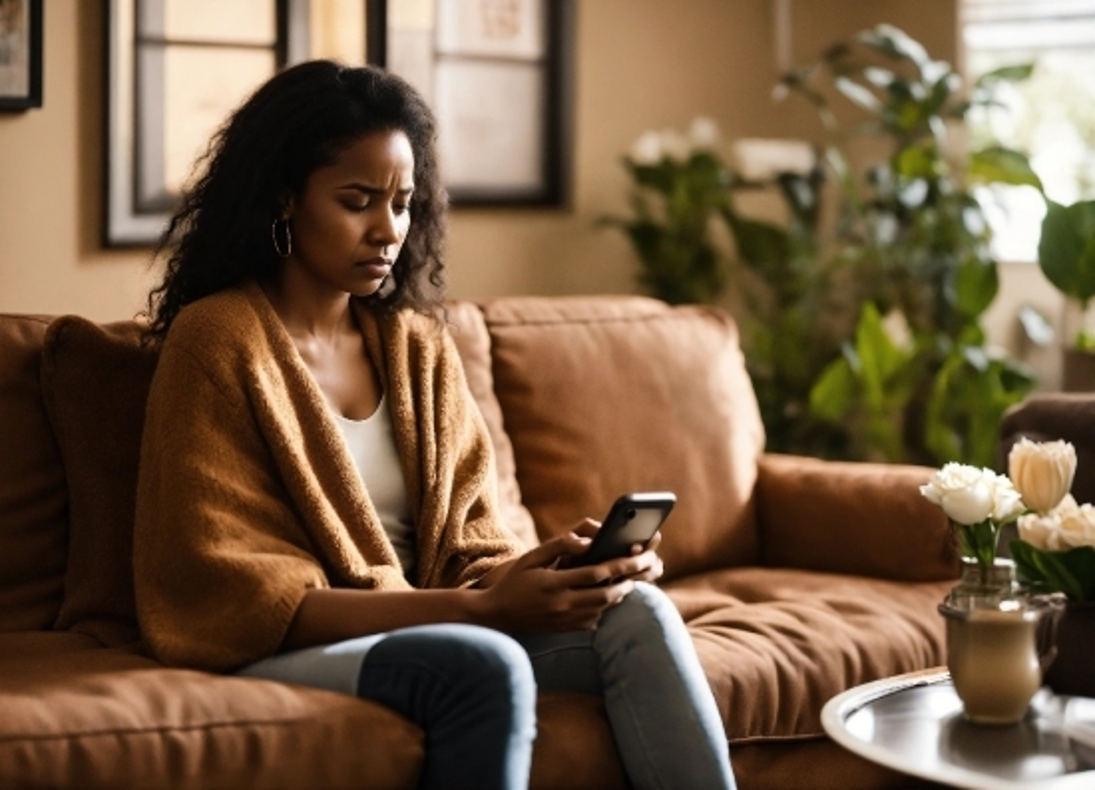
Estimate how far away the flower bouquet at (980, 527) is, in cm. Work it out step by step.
Edges: (922, 485), (988, 583)
True size ≈ 13.1 cm
Size in pixels = √((988 - 922)² + (583 - 485)²) = 118 px
Focal length ≈ 1710 px
Depth = focal length × true size / size in pixels = 1710 × 13.1 / 118 = 189.8 cm
